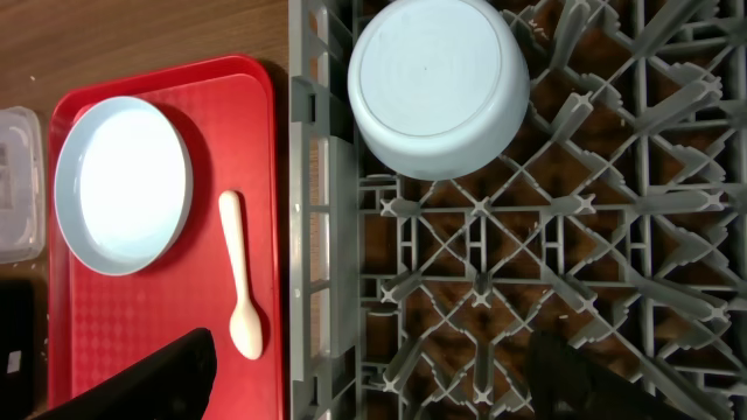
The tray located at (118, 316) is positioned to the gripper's left.
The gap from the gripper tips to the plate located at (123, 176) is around 415 millimetres.
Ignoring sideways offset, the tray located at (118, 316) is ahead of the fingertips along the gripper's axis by 247 millimetres.
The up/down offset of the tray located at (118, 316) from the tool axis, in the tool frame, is 203 millimetres down.
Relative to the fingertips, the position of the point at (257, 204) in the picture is higher.
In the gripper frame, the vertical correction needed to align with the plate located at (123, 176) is 65 millimetres down.
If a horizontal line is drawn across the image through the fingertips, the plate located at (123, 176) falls above it.
